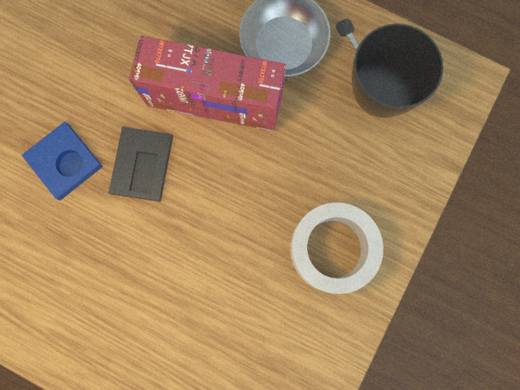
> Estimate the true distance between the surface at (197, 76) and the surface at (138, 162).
156 millimetres
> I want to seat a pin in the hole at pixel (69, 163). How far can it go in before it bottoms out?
13 millimetres
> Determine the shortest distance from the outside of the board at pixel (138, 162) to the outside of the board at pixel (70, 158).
18 millimetres
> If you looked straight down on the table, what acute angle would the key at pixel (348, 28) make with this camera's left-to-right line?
65 deg
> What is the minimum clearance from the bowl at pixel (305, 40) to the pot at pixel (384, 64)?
40 millimetres
